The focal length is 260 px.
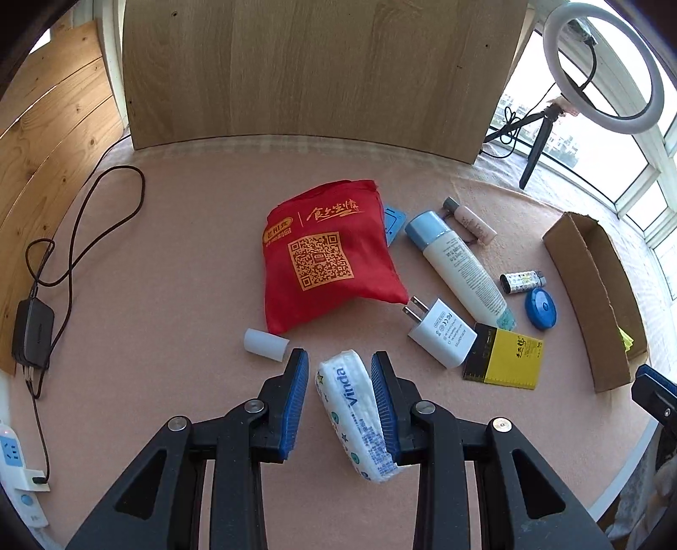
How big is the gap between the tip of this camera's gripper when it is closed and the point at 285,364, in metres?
0.06

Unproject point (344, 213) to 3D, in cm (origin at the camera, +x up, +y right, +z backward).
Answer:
(5.3, 0.3, -17.9)

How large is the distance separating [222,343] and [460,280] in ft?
0.66

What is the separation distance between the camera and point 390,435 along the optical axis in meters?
0.07

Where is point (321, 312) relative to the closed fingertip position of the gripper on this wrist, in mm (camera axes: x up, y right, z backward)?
(18, -13, -49)

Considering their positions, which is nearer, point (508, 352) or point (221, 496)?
point (221, 496)

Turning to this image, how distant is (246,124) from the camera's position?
0.28 metres

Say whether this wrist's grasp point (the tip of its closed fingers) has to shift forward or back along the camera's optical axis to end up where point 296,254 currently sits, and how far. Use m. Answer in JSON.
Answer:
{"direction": "forward", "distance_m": 0.038}

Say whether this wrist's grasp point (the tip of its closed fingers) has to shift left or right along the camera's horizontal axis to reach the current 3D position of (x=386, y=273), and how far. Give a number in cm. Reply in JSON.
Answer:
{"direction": "right", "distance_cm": 3.3}

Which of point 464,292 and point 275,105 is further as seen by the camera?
point 275,105

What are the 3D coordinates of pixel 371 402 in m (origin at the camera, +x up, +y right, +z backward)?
(-0.060, 0.017, -0.125)

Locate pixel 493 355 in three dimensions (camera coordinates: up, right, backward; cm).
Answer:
(-5.8, 13.4, -19.3)

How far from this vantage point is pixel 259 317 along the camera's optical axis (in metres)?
0.19

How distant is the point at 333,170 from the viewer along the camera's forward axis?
0.28 metres

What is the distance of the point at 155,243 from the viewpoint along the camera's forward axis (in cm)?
20.3

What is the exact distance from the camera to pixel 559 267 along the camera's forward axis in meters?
0.27

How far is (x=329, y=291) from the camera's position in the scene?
0.17m

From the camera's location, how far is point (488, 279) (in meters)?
0.21

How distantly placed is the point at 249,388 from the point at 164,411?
0.07 metres

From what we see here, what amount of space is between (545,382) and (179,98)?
56.0 centimetres

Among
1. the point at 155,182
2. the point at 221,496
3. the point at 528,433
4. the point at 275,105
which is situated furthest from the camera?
the point at 275,105

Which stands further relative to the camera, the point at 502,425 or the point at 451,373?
the point at 451,373

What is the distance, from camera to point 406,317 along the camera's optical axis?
20.9 centimetres

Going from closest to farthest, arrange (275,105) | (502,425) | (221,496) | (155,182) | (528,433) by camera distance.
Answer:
1. (221,496)
2. (502,425)
3. (528,433)
4. (155,182)
5. (275,105)

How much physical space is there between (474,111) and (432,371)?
360 millimetres

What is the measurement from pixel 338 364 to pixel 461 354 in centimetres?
10.4

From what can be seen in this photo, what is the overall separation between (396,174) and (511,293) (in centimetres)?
19.6
